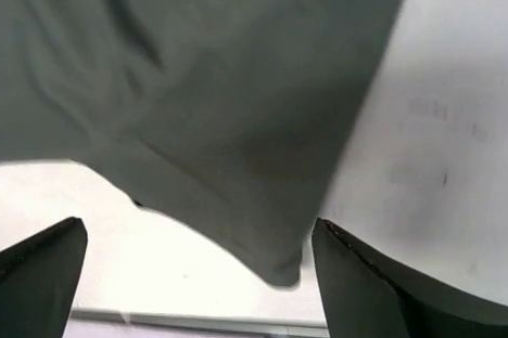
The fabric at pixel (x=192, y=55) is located eighty-eight millimetres from the end effector's fingertips.
